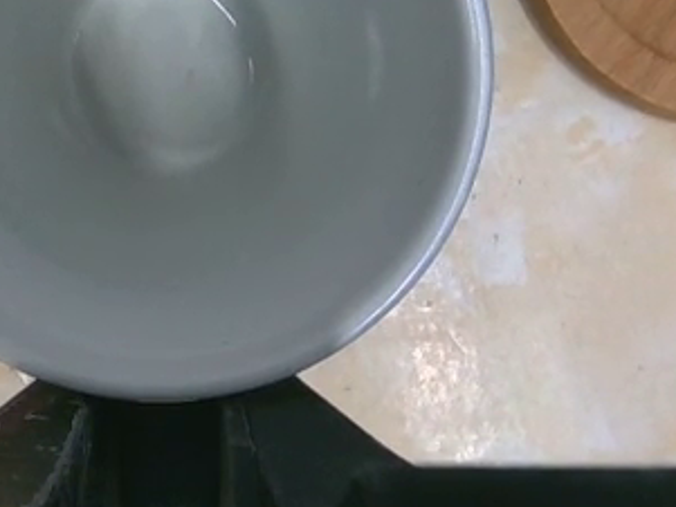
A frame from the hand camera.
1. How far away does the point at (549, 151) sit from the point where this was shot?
Around 19.4cm.
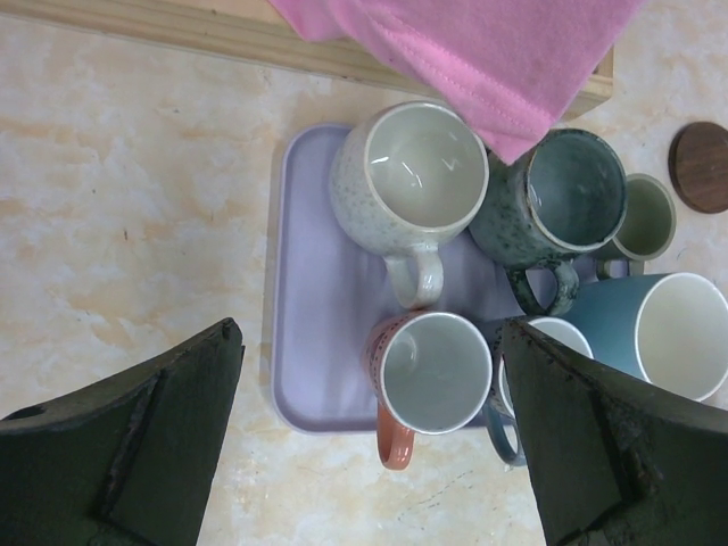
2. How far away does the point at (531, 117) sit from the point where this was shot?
Around 13.8cm.
